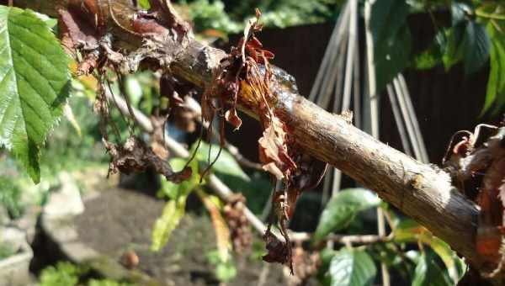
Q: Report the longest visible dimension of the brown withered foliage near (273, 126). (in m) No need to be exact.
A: I'd say 0.11 meters.
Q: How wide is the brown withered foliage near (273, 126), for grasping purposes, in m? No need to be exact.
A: Something like 0.03 meters.
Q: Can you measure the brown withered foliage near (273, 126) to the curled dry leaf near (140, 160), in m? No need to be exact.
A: I'd say 0.07 meters.
